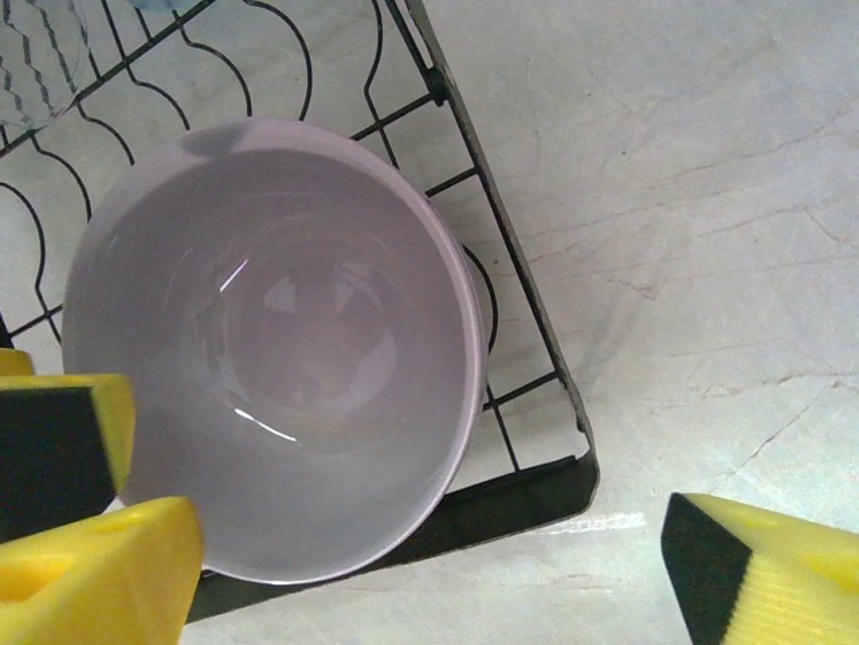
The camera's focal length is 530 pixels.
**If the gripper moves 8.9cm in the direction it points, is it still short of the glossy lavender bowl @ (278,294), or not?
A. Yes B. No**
A

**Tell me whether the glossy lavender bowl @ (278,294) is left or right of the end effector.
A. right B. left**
B

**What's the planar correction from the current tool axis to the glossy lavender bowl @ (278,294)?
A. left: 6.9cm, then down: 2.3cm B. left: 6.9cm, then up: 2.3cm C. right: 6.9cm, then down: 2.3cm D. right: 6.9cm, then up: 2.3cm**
A

